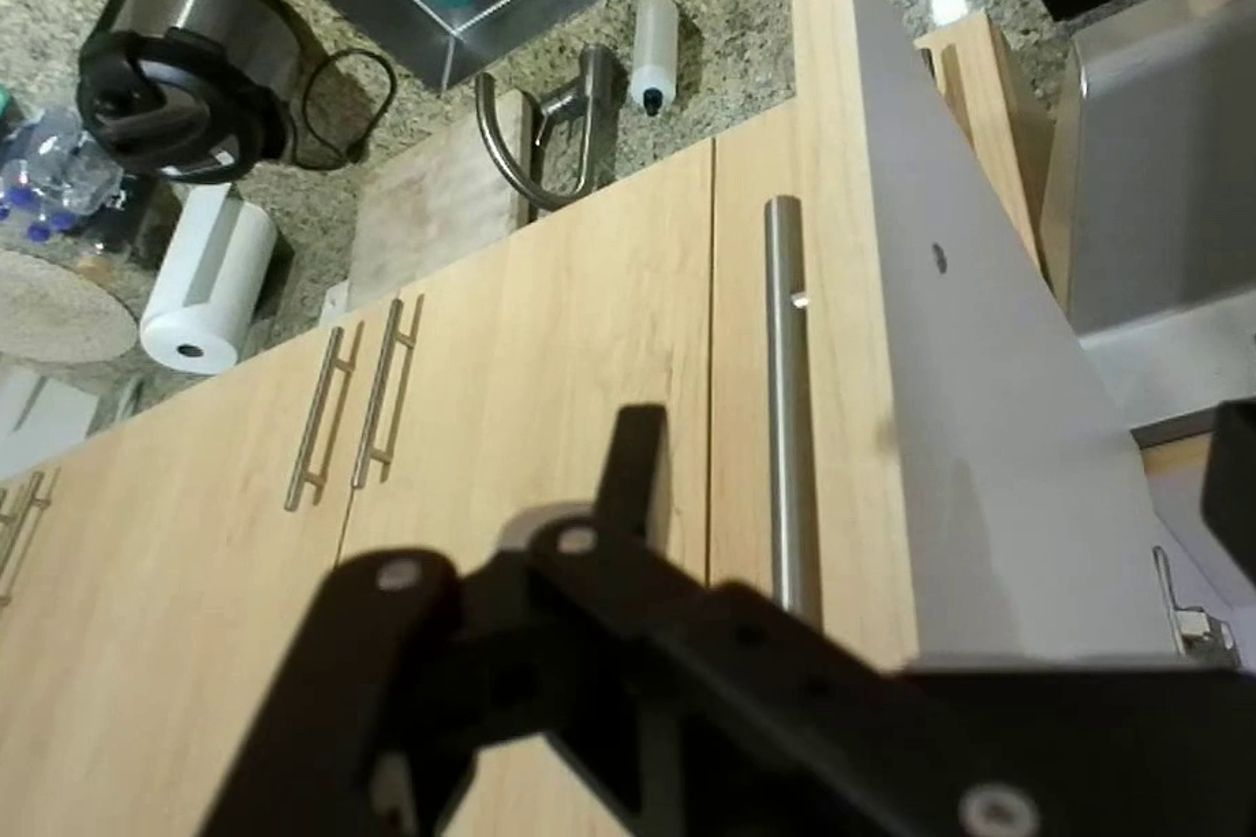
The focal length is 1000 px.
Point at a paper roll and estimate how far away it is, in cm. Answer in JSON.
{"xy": [195, 322], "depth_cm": 156.1}
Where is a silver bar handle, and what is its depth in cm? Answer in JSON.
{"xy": [372, 452], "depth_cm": 90.3}
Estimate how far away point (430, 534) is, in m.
0.812
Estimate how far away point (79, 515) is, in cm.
116.5
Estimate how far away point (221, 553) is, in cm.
96.3
